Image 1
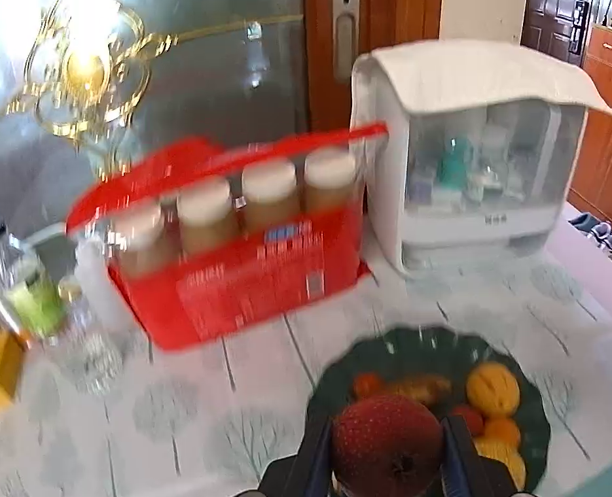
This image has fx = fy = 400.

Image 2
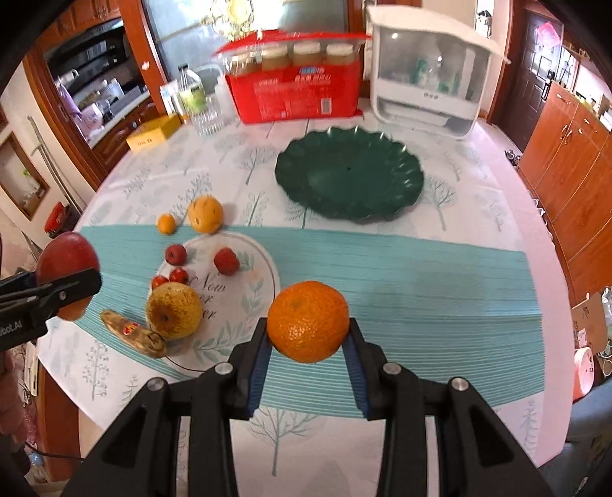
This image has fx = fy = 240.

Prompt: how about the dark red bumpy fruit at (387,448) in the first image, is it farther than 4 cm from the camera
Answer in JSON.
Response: {"value": true}

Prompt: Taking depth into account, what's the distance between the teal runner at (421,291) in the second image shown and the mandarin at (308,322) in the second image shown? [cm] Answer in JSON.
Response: {"value_cm": 20.9}

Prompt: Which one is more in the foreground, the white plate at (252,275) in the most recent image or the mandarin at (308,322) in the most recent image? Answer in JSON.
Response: {"value": "mandarin"}

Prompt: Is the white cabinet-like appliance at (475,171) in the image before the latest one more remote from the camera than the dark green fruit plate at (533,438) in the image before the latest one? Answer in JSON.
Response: {"value": true}

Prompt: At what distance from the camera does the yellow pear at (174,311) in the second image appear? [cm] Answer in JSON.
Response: {"value_cm": 21.8}

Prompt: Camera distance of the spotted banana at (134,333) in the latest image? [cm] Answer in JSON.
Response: {"value_cm": 21.8}

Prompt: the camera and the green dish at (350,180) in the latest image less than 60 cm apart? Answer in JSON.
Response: {"value": true}

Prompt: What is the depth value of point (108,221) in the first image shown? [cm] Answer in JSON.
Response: {"value_cm": 34.5}

